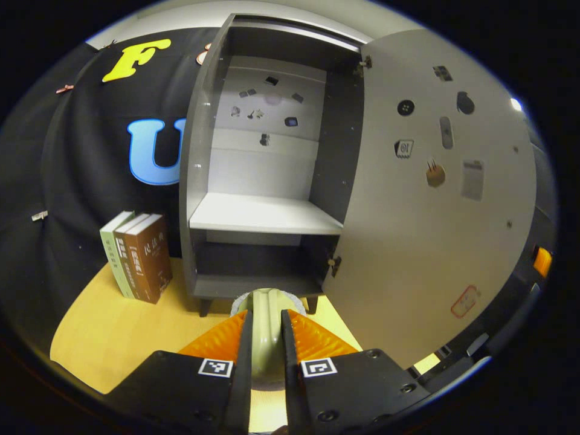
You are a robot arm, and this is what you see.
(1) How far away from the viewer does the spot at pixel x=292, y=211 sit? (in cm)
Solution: 53.3 cm
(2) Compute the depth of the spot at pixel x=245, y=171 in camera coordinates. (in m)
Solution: 0.611 m
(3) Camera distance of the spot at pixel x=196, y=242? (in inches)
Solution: 17.4 in
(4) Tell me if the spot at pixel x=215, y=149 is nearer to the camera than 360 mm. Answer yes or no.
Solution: No
